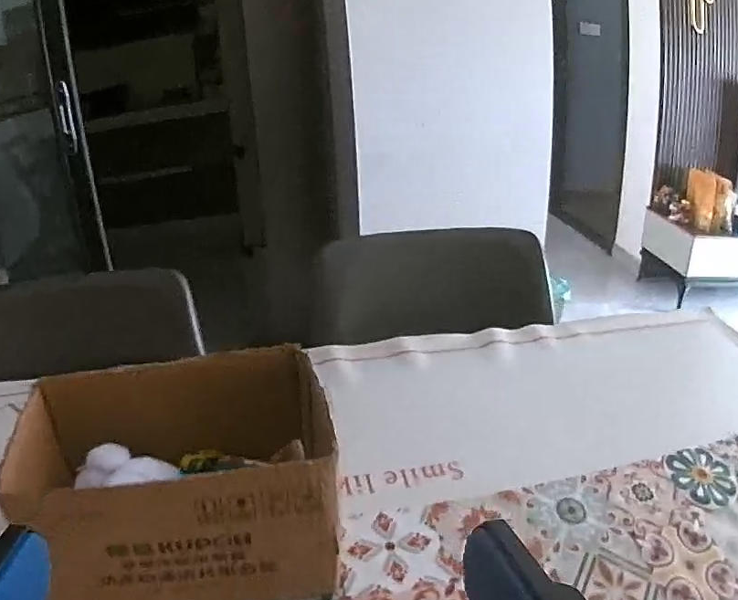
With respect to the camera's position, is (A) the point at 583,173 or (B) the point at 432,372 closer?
(B) the point at 432,372

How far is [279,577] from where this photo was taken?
0.38m

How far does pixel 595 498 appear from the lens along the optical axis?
50.8cm

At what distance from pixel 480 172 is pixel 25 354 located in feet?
4.23

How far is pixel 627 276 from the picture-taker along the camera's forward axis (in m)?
2.86

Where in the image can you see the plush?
(121, 468)

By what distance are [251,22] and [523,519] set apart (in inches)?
58.96

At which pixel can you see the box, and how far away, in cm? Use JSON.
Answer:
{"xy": [181, 528], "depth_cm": 33.2}

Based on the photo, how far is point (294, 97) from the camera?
1.61 metres

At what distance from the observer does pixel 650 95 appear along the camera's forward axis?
2.49 metres

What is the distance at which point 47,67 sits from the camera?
1.27m

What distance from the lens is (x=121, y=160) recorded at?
120.21 inches

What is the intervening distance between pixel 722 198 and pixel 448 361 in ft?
7.75

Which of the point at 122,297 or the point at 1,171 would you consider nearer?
the point at 122,297

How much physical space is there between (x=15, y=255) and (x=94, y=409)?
135.3cm

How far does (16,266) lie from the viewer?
4.900ft

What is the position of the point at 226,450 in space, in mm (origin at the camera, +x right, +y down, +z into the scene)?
(-127, 136, 485)

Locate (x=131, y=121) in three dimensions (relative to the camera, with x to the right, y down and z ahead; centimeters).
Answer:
(-133.1, -108.5, 296.8)

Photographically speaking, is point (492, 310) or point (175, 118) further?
point (175, 118)
